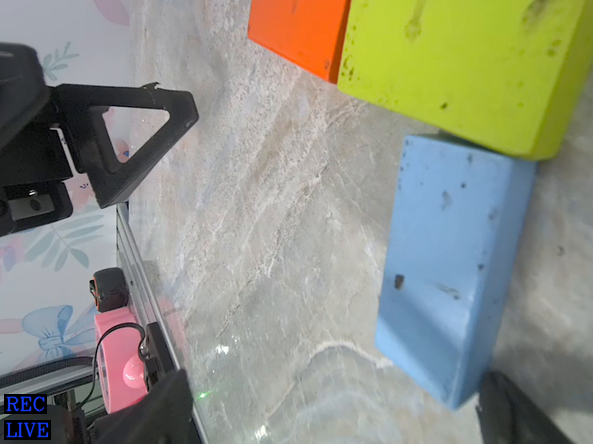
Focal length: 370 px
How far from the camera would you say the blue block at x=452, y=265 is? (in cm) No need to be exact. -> Close to 8 cm.
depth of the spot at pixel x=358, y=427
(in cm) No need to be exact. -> Maybe 15 cm.
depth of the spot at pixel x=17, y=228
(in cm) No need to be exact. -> The spot at pixel x=17, y=228 sits about 19 cm away.
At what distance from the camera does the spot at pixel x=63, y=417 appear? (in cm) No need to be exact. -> Around 34 cm.
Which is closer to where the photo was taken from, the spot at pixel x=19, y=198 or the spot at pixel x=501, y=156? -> The spot at pixel x=501, y=156, I think.
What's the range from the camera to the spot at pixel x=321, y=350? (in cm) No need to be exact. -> 16 cm or so.
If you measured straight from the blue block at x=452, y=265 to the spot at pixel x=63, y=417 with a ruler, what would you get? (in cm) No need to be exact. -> Best guess: 37 cm.
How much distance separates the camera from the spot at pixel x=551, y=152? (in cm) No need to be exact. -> Maybe 7 cm.
